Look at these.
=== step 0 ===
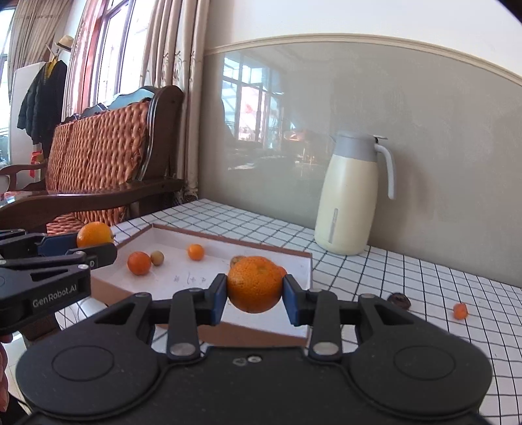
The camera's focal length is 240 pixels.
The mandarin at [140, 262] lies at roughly 373 mm from the camera.
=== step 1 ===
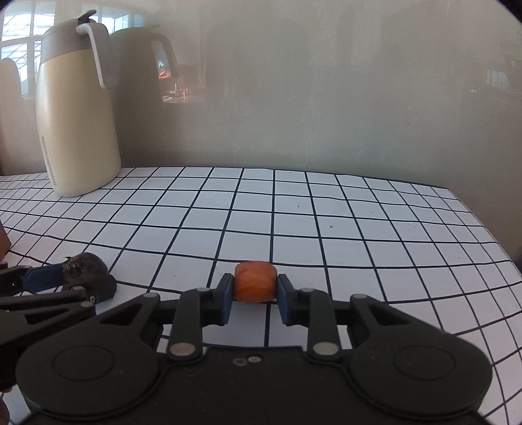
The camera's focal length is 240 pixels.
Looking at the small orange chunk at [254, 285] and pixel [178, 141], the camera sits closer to the small orange chunk at [254, 285].
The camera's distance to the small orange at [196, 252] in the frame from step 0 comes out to 447 mm.
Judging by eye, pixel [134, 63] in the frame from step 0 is 1148 mm from the camera.
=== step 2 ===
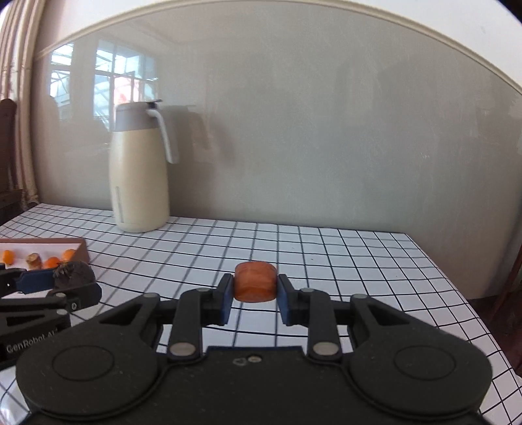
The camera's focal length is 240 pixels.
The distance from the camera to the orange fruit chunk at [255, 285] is 133 mm.
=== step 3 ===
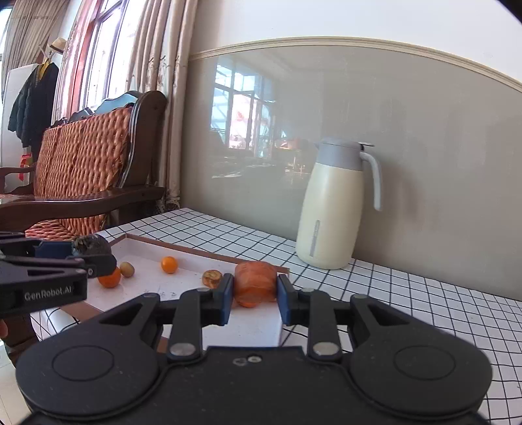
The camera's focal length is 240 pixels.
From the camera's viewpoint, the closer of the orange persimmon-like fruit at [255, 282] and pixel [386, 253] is the orange persimmon-like fruit at [255, 282].
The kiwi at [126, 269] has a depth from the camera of 373 mm.
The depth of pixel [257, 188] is 711 mm.
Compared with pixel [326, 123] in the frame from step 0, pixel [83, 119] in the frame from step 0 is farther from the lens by 434 mm.
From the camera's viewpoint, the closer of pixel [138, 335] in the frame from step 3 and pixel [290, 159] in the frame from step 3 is pixel [138, 335] in the frame from step 3.
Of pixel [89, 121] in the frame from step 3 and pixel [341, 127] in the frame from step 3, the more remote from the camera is pixel [89, 121] in the frame from step 3.
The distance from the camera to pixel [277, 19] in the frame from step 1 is 265 mm.
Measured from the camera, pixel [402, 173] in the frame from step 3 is 500 mm away.
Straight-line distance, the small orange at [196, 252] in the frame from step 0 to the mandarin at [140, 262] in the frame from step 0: 112 mm.
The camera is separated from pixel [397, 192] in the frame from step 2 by 538 mm.
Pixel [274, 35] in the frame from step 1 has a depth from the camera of 281 mm.
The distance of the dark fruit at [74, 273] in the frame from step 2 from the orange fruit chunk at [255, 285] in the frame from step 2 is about 149 mm.
